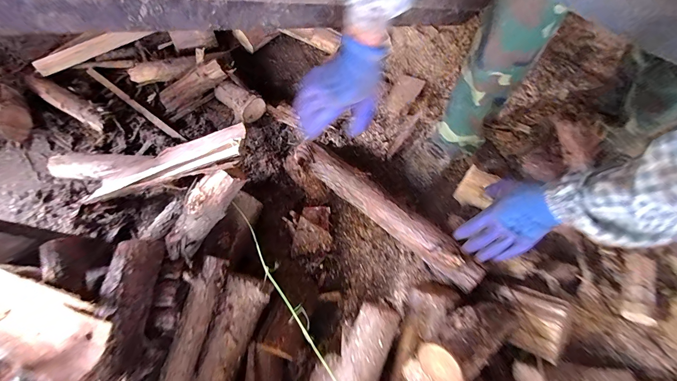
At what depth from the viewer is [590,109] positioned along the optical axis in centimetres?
87.1

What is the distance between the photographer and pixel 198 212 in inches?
23.75

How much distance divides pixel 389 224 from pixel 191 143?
46.2 centimetres

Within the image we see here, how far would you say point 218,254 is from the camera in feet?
2.104

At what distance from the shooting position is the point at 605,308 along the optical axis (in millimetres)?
653

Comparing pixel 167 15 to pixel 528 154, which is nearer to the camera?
pixel 167 15

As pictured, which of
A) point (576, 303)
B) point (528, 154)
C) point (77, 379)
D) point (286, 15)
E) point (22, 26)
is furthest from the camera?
point (528, 154)

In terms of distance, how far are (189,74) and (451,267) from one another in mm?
844

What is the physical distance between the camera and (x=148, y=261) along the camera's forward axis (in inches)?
22.79

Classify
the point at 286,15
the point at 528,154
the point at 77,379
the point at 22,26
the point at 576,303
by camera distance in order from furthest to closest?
the point at 528,154, the point at 576,303, the point at 286,15, the point at 77,379, the point at 22,26

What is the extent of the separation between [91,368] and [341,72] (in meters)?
0.572

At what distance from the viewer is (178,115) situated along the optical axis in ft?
2.972

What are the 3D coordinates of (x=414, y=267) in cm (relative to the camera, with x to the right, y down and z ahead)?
(18.1, 18.3, 72.9)

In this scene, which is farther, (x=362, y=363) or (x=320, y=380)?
(x=320, y=380)

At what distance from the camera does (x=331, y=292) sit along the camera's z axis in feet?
2.351

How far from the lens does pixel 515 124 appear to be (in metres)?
0.866

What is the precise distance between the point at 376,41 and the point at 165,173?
0.480 meters

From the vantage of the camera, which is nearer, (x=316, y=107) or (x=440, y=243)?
(x=316, y=107)

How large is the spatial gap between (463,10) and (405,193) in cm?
57.2

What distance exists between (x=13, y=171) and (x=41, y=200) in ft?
0.473

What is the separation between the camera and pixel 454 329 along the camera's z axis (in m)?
0.528

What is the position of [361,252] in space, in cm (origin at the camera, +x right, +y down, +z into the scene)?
(5.7, 15.2, 75.3)

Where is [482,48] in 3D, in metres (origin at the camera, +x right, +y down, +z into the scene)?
(0.241, -0.238, 0.516)
